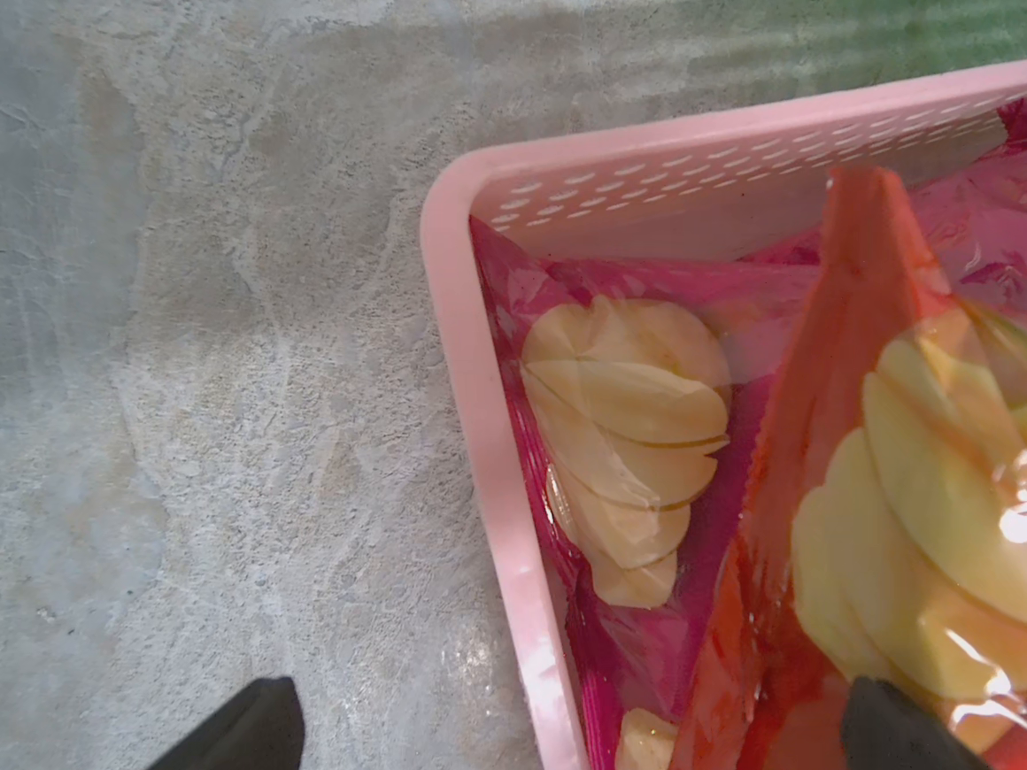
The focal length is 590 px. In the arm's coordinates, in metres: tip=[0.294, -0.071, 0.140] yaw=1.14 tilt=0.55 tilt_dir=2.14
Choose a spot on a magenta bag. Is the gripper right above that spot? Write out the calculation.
Magenta bag: pixel (667, 285)
Where the gripper would land: (515, 588)
Gap right in the image ≈ 0.040 m
Gap up in the image ≈ 0.068 m
Image right, in the arm's axes = (cos(yaw), sin(yaw)) = (cos(1.14), sin(1.14)) = (0.418, 0.909)
Image up, in the arm's axes = (-sin(yaw), cos(yaw)) = (-0.909, 0.418)
Move = gap right × image right + gap up × image up = 0.040 × (0.418, 0.909) + 0.068 × (-0.909, 0.418) = (-0.045, 0.065) m
Goal = tip + move = (0.294, -0.071) + (-0.045, 0.065) = (0.249, -0.006) m
Length of the move = √((-0.045)² + 0.065²) = 0.079 m
Lined up (within 0.02 m)? 0.079 ≥ 0.02, so no
